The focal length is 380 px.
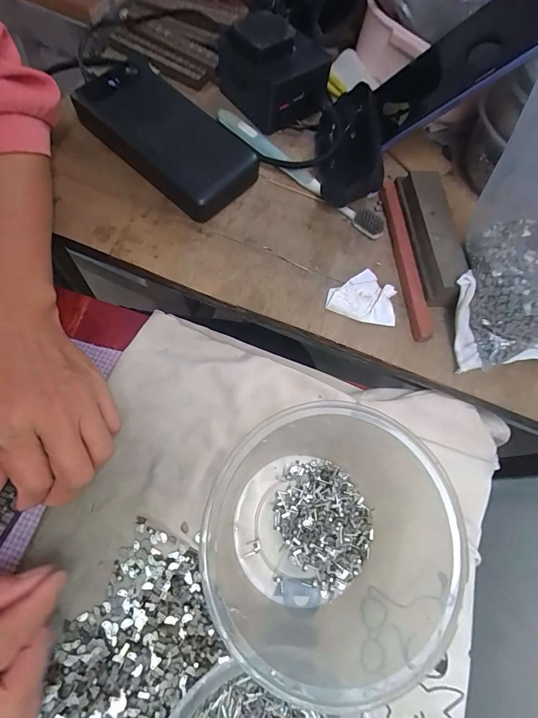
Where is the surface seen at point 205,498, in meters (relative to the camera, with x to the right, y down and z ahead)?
(-0.044, 0.095, 0.260)

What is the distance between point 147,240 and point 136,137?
86 millimetres

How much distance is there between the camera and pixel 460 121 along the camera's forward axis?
0.36 metres

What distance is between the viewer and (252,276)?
0.973ft

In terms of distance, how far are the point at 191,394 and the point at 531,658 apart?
1.410 ft

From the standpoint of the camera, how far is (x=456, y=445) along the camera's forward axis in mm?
300

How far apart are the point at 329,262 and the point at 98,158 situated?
0.22m

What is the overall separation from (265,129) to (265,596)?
1.246 ft

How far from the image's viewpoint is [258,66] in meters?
0.31

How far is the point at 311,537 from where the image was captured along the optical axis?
266 mm

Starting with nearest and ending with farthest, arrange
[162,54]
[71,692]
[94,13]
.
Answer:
[71,692]
[162,54]
[94,13]

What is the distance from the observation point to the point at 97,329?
30.5cm

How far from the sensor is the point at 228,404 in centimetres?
28.4

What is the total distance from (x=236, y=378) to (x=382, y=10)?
344mm

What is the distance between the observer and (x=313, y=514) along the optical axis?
27.0cm

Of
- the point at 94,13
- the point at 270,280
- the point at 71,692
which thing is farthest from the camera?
the point at 94,13

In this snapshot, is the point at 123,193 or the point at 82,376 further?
the point at 123,193

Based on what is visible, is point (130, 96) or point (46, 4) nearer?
point (130, 96)

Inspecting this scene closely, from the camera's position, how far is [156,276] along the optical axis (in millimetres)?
293

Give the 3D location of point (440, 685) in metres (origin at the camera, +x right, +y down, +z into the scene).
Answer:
(0.112, 0.214, 0.248)

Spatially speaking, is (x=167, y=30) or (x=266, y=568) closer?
(x=266, y=568)

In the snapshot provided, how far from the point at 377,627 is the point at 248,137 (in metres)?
0.39

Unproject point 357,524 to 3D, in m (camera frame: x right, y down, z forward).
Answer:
(0.064, 0.119, 0.271)
